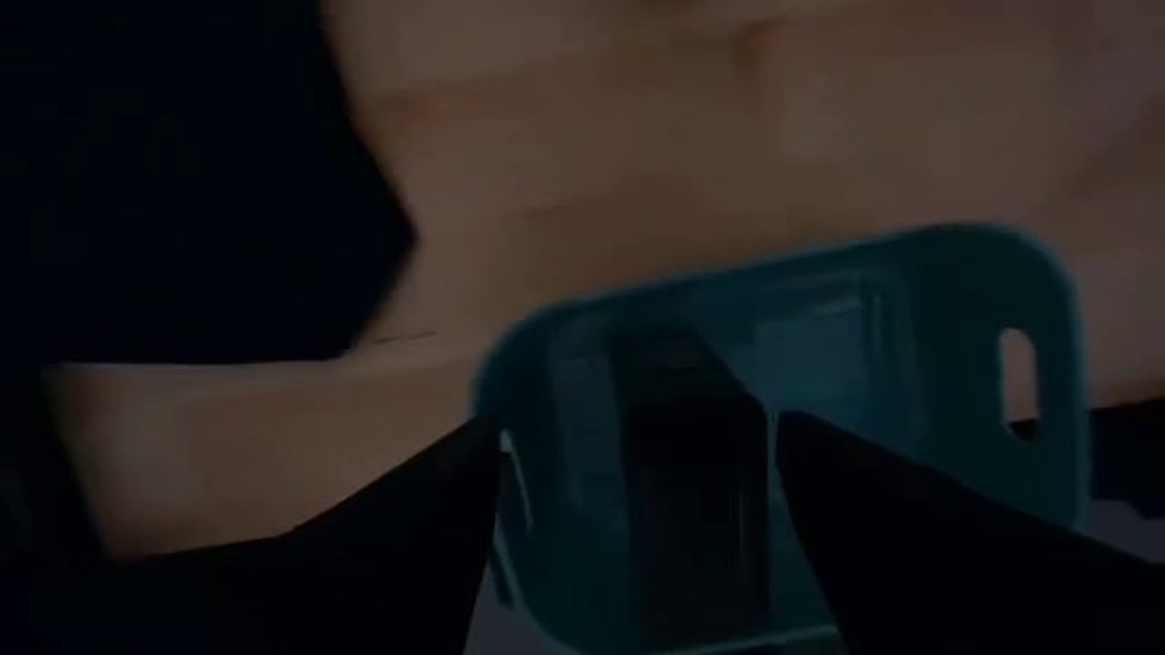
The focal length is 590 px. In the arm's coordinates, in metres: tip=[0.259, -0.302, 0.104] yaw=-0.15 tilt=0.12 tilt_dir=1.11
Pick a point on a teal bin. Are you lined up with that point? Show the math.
Teal bin: at (856, 328)
Going straight down, the gripper lands at: (608, 327)
Offset right in the picture ≈ 0.086 m
Offset up in the picture ≈ -0.001 m
Picture right, in the arm's axes = (cos(yaw), sin(yaw)) = (cos(-0.15), sin(-0.15)) = (0.989, -0.149)
Picture up, in the arm's axes = (-sin(yaw), cos(yaw)) = (0.149, 0.989)
Move = offset right · picture right + offset up · picture up = 0.086 · (0.989, -0.149) + (-0.001) · (0.149, 0.989) = (0.085, -0.014) m
Target = tip + move = (0.259, -0.302) + (0.085, -0.014) = (0.344, -0.316) m
Length of the move = √(0.085² + (-0.014)²) = 0.086 m
Lined up (within 0.02 m)? 0.086 ≥ 0.02, so no
